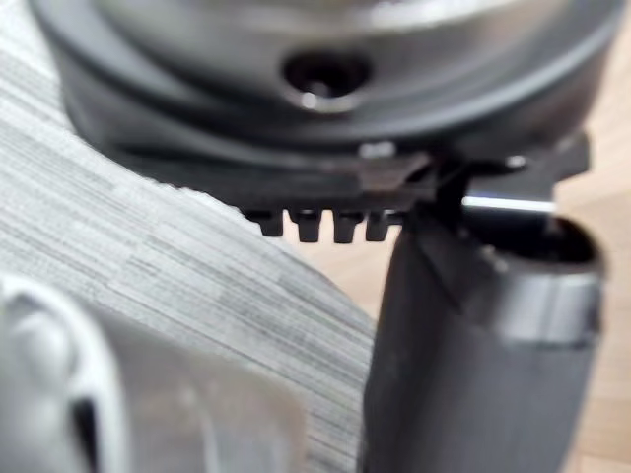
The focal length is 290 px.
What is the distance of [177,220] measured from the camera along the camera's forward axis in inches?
21.36

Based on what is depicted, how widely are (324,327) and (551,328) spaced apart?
57.1 centimetres

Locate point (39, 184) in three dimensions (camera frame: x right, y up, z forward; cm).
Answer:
(-47.3, 11.7, 47.8)

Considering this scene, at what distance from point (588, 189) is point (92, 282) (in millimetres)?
620

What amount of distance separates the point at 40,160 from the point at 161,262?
25.9 cm

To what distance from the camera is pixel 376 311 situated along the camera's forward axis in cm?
56.7

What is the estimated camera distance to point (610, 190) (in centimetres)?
18.6

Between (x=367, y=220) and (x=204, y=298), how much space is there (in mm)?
484

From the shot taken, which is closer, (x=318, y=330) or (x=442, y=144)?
(x=442, y=144)

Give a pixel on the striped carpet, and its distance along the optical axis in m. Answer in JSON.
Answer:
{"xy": [149, 256], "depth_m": 0.510}

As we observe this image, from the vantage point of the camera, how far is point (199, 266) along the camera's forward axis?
0.535 metres

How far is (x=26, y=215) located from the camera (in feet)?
1.510

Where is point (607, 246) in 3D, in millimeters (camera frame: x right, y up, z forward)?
(206, 7, 215)

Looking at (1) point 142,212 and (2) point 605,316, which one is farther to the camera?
(1) point 142,212

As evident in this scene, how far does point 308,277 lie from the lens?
1.982 feet

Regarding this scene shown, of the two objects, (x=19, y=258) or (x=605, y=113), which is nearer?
(x=605, y=113)

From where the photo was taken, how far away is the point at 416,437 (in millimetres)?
48

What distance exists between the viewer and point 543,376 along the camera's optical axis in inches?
1.46
